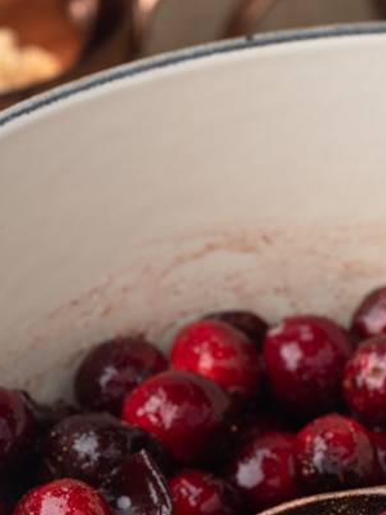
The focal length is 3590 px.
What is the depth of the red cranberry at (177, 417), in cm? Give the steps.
Opposite edges: (138, 385), (223, 452)
Actual size ≈ 2.0 cm
Size in the image = √((223 − 138)² + (452 − 385)²) = 108 px
Depth = focal length × actual size / size in the image = 3590 × 2.0 / 108 = 66.5 cm
